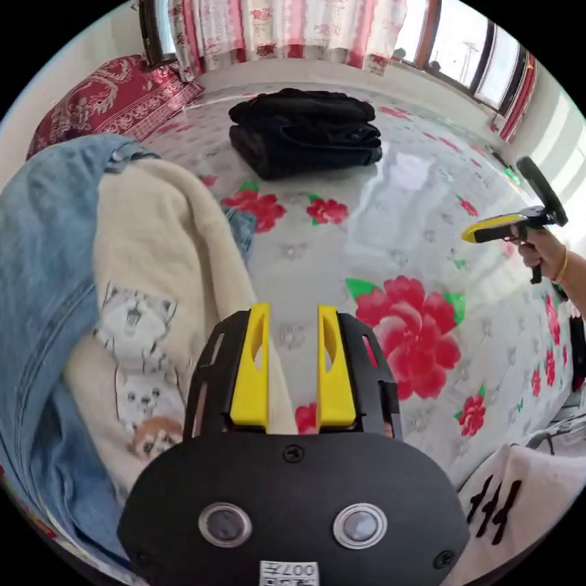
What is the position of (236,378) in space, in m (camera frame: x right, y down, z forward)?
(-0.023, 0.035, 0.071)

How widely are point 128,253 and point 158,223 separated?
0.055 m

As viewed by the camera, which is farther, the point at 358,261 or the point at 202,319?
the point at 358,261

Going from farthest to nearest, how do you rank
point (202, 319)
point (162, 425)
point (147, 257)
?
point (202, 319), point (147, 257), point (162, 425)

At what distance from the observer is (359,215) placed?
0.359m

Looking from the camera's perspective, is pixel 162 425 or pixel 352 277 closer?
pixel 162 425

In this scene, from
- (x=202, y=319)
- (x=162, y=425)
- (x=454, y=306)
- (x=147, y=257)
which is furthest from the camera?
(x=454, y=306)

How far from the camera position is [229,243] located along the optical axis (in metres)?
0.258

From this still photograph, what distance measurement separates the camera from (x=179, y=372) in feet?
0.537

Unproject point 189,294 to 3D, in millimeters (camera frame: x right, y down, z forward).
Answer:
(-122, 0, 207)

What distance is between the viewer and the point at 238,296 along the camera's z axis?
244mm

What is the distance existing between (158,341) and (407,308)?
34.2cm

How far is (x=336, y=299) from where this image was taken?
287 mm

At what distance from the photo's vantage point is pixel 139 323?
146 mm

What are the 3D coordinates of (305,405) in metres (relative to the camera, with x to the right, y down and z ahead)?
(0.016, 0.150, 0.228)

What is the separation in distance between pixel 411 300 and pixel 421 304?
22mm

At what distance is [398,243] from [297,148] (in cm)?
26.3

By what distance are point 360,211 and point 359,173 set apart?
15.2cm

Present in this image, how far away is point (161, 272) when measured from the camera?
7.32 inches

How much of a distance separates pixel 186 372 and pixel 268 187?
38.6cm

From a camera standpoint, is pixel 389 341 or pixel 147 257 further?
pixel 389 341

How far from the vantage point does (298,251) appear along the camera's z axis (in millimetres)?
322

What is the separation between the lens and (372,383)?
6.9cm
